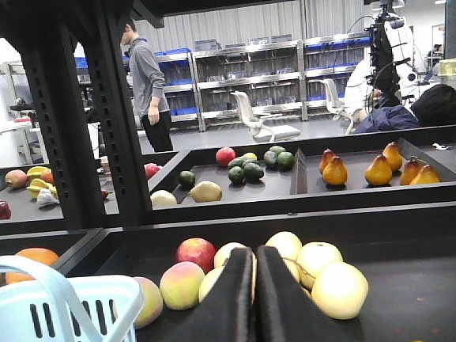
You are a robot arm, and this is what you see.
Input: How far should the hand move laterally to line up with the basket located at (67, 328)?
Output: Close to 14.0 cm to the left.
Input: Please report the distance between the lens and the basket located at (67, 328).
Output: Somewhere near 30.4 cm.
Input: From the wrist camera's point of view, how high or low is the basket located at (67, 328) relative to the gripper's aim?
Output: Approximately 14.6 cm down.
